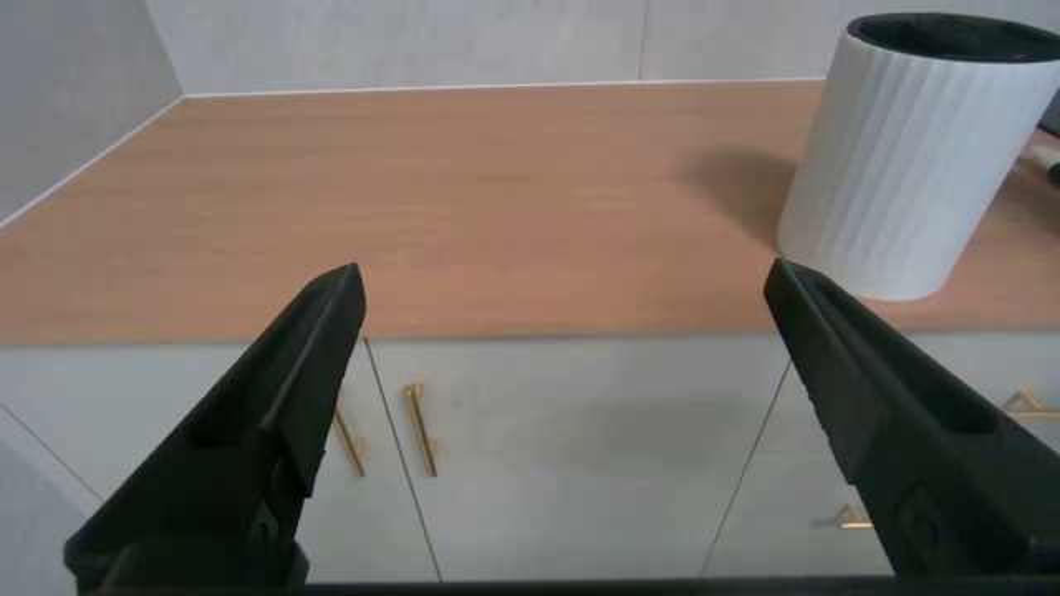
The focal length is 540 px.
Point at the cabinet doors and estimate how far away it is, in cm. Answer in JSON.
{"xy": [563, 464], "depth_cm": 64.6}
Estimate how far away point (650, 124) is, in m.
0.786
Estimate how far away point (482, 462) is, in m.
0.642
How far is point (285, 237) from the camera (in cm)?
57.5
